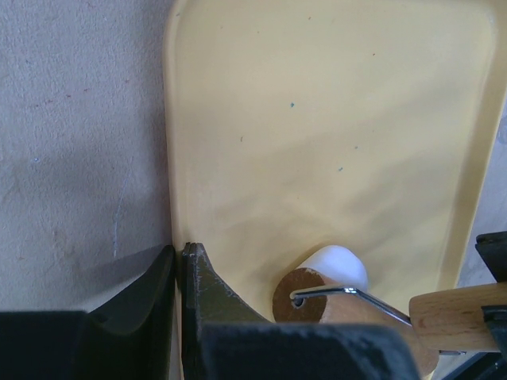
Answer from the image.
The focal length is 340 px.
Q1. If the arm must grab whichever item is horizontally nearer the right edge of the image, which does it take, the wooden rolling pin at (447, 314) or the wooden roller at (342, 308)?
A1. the wooden rolling pin

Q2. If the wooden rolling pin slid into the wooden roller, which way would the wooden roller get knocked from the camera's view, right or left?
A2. left

